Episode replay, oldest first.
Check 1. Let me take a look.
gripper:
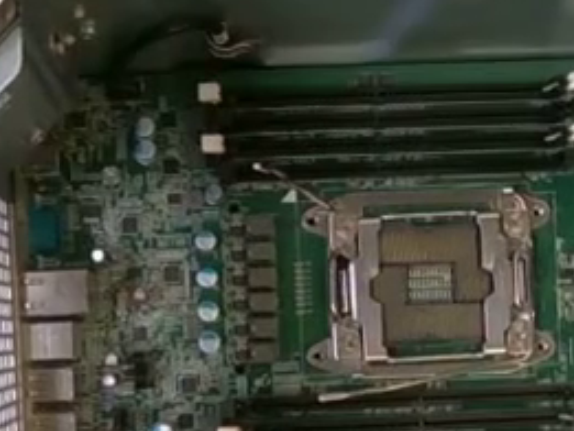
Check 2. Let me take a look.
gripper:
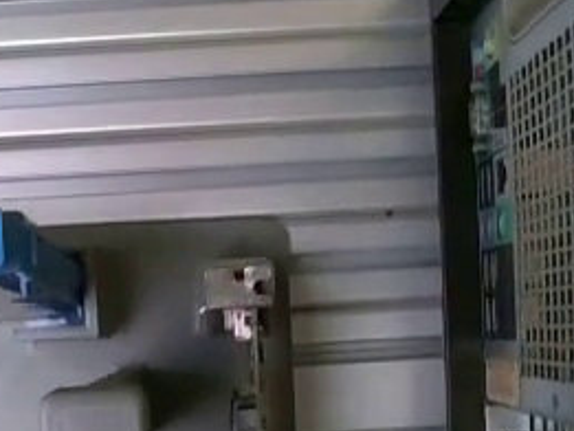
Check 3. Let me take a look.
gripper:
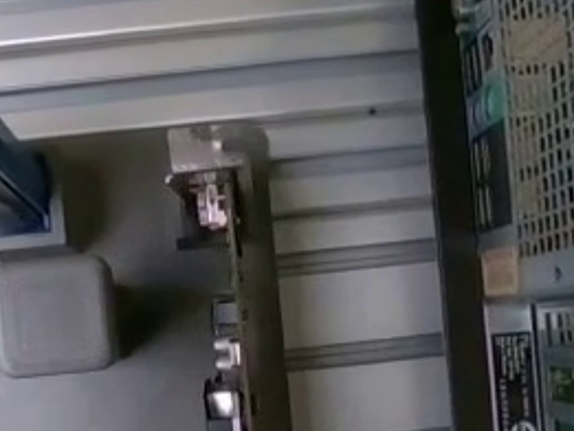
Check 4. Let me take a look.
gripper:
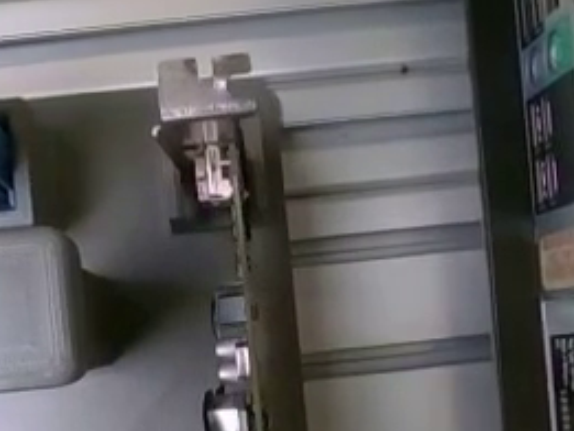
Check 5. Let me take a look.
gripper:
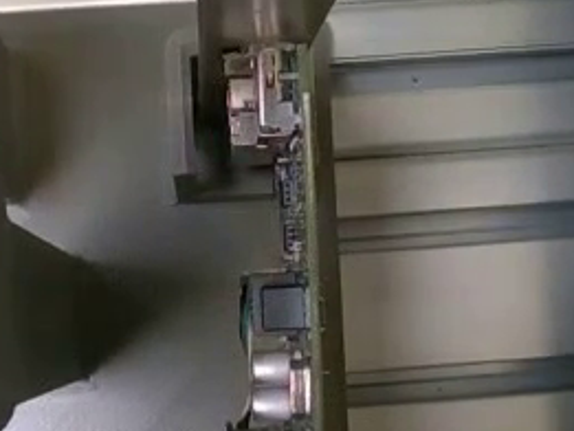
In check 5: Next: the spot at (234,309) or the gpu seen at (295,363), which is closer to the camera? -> The gpu seen at (295,363)
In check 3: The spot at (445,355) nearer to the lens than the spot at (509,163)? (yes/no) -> No
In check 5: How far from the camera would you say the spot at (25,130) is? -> Around 21.0 centimetres
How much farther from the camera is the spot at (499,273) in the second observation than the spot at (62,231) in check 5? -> 13.5 centimetres
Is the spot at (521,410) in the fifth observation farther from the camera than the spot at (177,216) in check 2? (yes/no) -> No
